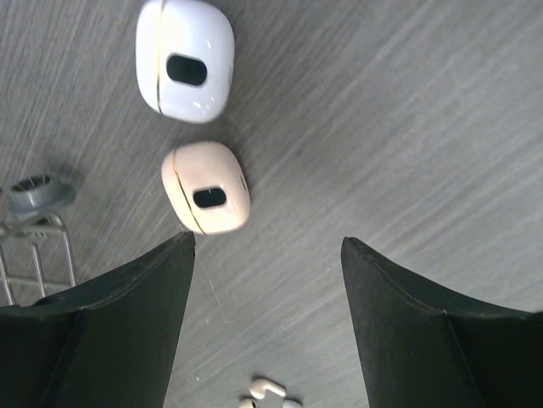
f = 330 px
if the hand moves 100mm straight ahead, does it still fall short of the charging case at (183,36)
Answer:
no
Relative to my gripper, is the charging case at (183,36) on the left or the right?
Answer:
left
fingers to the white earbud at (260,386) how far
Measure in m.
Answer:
0.195m
